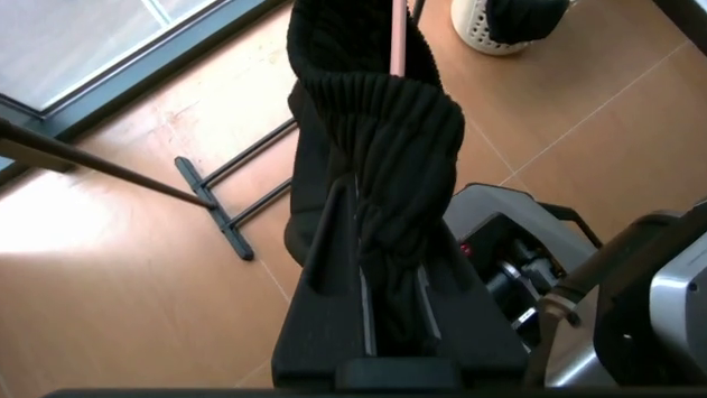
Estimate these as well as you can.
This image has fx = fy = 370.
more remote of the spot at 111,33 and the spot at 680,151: The spot at 680,151.
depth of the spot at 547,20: 99.3 cm.
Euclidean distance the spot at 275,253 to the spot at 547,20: 105.3 cm.
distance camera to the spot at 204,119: 122.7 cm.
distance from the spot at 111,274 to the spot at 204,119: 58.7 cm.
